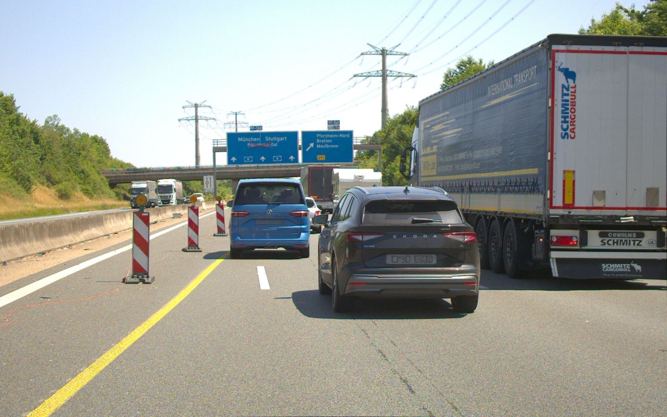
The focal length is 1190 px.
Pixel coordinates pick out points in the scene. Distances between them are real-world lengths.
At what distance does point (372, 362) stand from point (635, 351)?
8.79 ft

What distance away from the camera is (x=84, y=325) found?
13.8 meters

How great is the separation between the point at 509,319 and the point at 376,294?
166cm

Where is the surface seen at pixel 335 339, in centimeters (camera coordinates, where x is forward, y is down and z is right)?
(1233, 139, 4)

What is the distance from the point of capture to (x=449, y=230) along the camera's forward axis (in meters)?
13.8

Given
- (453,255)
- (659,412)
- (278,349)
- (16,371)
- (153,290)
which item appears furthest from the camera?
(153,290)

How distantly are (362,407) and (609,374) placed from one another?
8.61 feet

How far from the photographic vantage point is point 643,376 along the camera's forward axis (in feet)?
32.5

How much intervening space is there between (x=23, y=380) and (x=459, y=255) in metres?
6.34

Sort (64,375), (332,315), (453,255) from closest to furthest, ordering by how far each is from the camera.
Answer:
(64,375), (453,255), (332,315)

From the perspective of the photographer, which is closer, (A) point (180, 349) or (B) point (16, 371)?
(B) point (16, 371)

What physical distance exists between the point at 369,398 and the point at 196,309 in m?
6.82

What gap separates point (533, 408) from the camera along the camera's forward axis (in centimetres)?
845

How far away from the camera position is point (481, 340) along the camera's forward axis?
12341 mm

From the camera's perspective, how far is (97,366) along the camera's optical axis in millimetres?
10447

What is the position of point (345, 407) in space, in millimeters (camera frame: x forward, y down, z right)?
(8462, 1431, 100)

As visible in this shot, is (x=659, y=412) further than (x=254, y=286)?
No

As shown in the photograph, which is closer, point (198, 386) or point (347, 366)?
point (198, 386)

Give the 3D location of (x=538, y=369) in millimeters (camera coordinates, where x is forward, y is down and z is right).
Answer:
(10366, 1430, 1806)

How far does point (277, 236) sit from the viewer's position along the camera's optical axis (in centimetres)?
2716

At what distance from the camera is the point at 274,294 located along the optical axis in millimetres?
17717

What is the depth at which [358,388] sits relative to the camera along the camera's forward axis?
9.27 m

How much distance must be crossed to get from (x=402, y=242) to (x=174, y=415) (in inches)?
245
